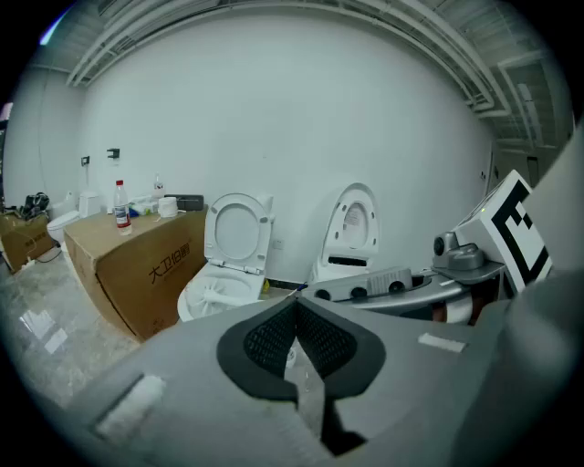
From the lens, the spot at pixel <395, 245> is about 42.4 inches away.
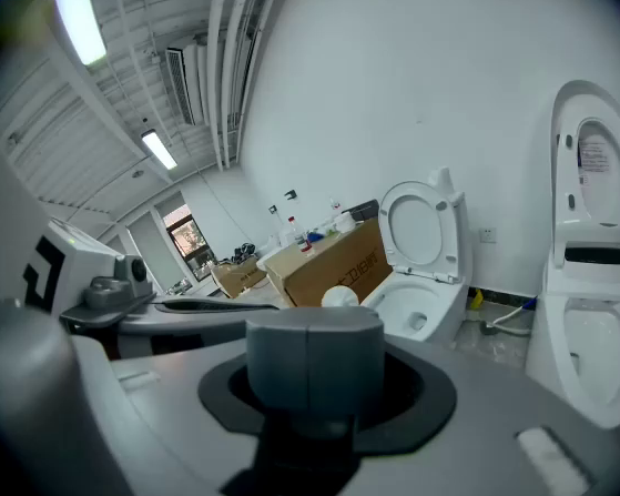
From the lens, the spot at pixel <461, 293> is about 19.7 inches away.
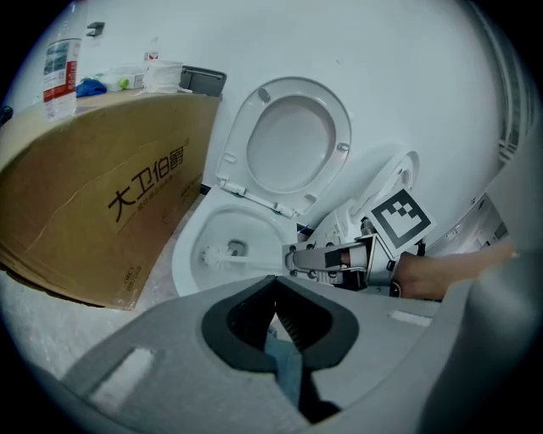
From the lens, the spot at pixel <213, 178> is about 29.8 inches away.
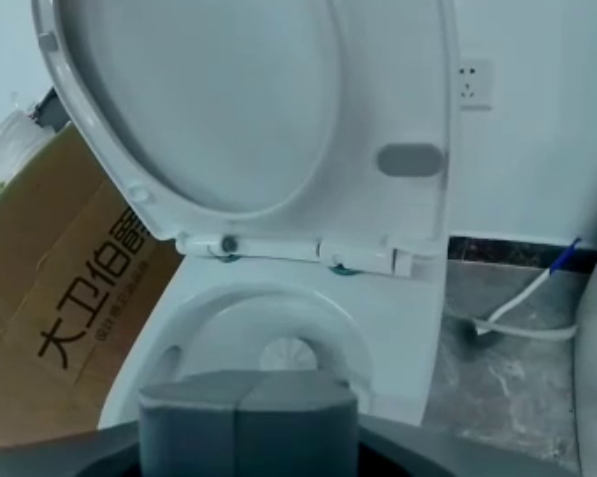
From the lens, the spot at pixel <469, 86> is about 14.5 inches away.
